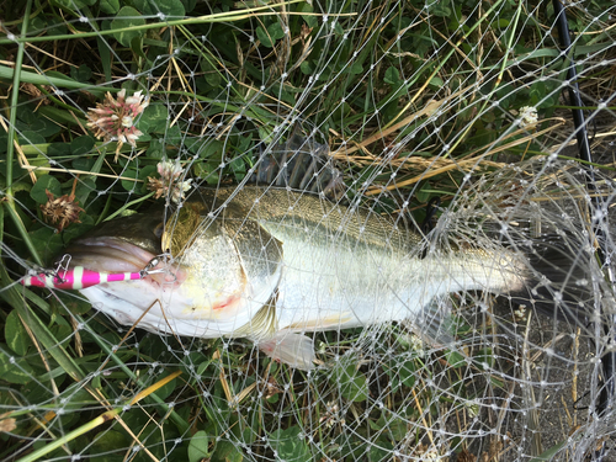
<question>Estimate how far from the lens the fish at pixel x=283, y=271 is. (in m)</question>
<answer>0.293 meters</answer>
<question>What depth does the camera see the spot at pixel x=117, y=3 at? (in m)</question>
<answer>0.285 meters</answer>
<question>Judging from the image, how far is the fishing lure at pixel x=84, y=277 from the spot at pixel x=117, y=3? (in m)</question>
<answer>0.148 meters</answer>
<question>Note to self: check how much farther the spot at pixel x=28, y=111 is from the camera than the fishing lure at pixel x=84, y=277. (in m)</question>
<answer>0.048 meters</answer>
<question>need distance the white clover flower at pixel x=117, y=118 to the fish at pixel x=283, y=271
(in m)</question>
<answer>0.117 meters</answer>
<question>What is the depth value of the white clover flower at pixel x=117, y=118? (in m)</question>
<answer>0.276 meters</answer>
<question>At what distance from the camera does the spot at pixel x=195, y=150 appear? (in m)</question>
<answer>0.322 meters</answer>
